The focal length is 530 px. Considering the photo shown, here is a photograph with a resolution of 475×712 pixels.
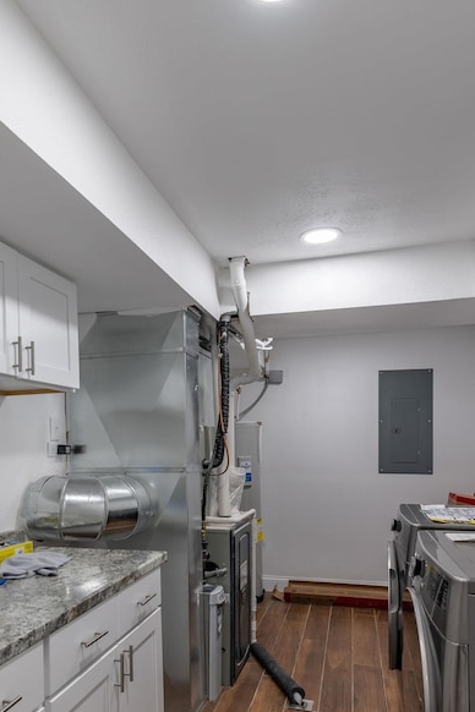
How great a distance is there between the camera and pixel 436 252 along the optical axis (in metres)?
2.94

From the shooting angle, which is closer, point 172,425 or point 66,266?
point 66,266

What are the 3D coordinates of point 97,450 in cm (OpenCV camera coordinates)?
(-73, 50, 264)

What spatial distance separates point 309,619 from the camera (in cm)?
391

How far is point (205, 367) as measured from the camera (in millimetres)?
3078

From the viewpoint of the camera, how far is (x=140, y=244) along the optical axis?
1947 mm

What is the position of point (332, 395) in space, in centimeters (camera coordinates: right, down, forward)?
(81, 37, 472)

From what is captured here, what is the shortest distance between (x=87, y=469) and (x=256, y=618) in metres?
2.15

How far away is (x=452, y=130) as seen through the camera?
196cm

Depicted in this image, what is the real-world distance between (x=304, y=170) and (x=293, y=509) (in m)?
3.25

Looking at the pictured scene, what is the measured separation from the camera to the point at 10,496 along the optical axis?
2080 millimetres

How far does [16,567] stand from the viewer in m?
1.60

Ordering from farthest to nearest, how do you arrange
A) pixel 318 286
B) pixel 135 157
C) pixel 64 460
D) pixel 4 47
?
pixel 318 286, pixel 64 460, pixel 135 157, pixel 4 47

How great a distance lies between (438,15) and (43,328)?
4.77 ft

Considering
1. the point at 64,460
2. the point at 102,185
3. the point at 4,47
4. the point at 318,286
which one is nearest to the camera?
the point at 4,47

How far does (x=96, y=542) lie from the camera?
238 centimetres

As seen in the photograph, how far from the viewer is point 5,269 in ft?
5.74

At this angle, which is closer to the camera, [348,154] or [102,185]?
[102,185]

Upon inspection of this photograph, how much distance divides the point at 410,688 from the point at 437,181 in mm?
1929

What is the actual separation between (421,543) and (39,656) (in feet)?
4.21

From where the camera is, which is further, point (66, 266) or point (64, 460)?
point (64, 460)

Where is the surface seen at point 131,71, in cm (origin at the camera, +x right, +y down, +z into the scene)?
(-30, -76, 156)

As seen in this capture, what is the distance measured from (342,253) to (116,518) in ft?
6.01
